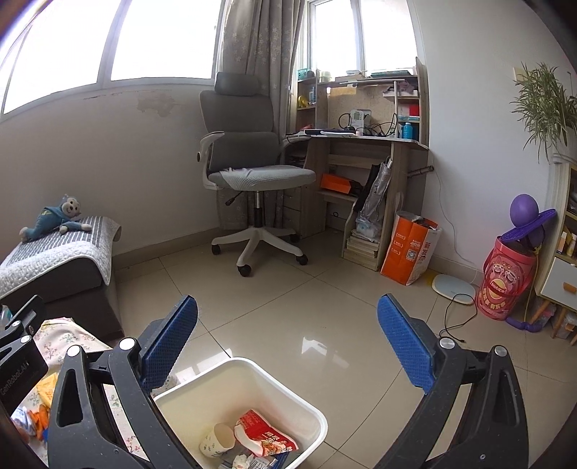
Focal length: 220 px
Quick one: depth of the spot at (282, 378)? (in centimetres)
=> roughly 57 centimetres
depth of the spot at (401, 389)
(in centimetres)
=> roughly 49 centimetres
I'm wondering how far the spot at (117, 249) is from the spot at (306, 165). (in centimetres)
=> roughly 130 centimetres
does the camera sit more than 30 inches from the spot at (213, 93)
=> yep
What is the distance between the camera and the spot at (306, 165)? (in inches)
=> roughly 54 inches
